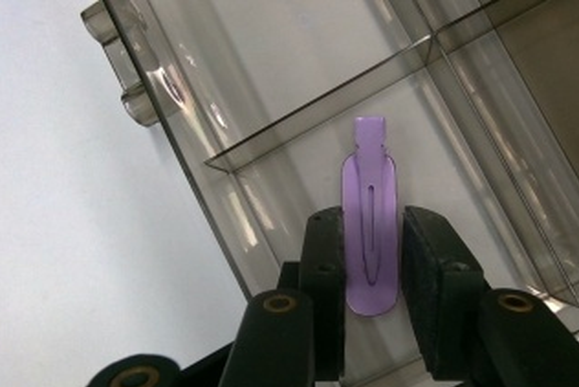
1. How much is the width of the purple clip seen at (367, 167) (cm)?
It measures about 1 centimetre.
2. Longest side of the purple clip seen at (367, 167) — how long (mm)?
Around 44 millimetres, longest side.
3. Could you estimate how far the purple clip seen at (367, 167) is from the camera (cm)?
9 centimetres or so.
